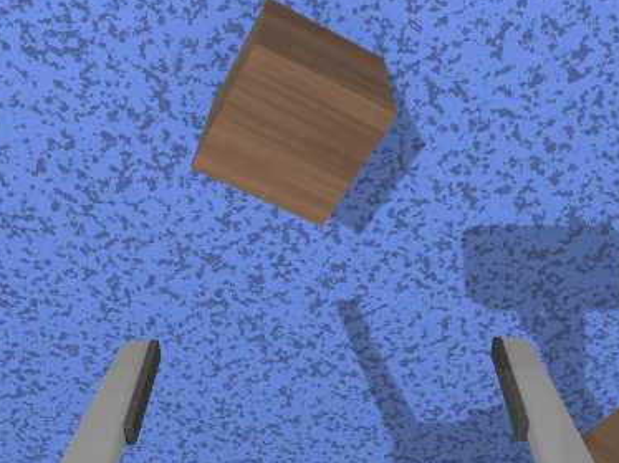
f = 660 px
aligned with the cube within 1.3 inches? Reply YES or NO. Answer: YES
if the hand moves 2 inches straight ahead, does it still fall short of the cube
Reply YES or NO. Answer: YES
